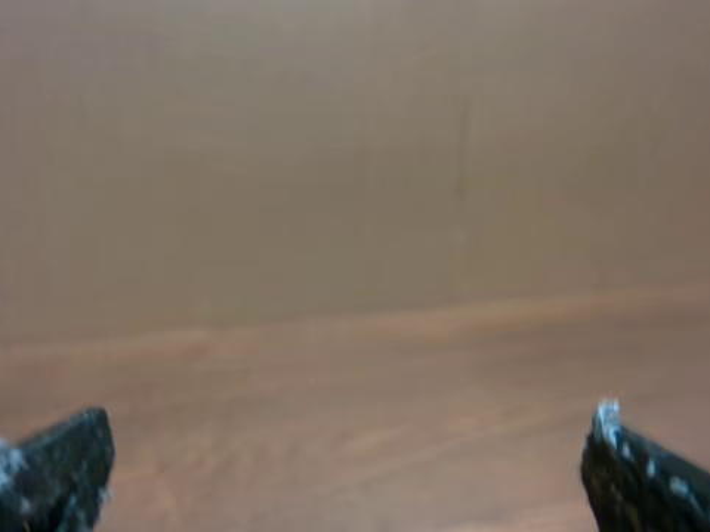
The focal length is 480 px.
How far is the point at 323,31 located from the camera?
1.904 ft

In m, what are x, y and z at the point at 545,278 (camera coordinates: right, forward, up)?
(0.308, 0.778, -0.020)

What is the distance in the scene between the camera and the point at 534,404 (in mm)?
529

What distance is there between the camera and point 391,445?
0.472m

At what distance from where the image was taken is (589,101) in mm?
684

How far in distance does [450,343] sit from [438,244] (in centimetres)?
15.4

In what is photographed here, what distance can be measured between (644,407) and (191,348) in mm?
546

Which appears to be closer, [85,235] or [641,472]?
[641,472]

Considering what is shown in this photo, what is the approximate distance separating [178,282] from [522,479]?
0.483 metres

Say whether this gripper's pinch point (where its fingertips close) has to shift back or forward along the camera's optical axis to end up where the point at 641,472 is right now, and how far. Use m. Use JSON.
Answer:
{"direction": "back", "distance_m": 0.018}

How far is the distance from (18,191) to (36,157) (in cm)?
4.9

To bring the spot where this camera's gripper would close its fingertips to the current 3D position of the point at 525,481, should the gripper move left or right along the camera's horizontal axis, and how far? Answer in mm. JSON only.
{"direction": "right", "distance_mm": 156}

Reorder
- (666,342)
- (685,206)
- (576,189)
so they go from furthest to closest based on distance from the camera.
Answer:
(685,206), (576,189), (666,342)

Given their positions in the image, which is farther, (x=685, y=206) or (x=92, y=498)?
(x=685, y=206)

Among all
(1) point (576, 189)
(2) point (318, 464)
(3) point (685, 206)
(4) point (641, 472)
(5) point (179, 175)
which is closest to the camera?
(4) point (641, 472)

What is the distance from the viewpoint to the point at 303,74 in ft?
1.947

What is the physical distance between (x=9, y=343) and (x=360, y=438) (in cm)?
49.7

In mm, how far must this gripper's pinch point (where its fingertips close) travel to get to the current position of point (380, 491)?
367

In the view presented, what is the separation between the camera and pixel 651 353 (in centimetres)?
61.9

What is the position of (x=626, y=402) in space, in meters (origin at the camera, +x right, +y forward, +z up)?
(0.301, 0.530, -0.152)

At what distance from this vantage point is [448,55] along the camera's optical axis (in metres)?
0.621

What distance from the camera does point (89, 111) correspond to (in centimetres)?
56.0

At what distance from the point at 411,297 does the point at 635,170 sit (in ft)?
1.312

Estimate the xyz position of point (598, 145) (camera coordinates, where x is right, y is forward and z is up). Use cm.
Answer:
(36.2, 71.2, 18.0)

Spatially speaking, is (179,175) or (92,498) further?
(179,175)

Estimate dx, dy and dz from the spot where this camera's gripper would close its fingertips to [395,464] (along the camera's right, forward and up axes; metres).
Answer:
(0.039, 0.355, -0.153)

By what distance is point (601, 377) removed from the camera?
57.2cm
